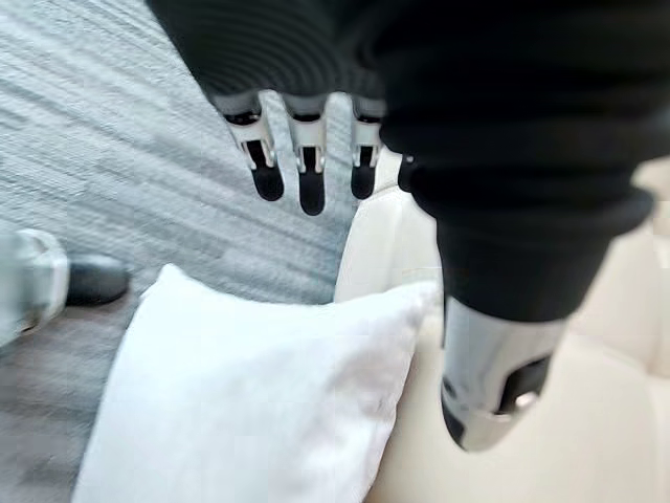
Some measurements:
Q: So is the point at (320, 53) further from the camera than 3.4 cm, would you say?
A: yep
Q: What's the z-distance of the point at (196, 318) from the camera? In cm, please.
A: Depth: 34.1 cm.
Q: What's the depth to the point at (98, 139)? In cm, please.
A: 47.3 cm from the camera.
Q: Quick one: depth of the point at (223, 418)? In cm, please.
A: It's 23.2 cm away.
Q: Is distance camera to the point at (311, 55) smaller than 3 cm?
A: nope
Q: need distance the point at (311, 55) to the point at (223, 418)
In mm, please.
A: About 245 mm apart.
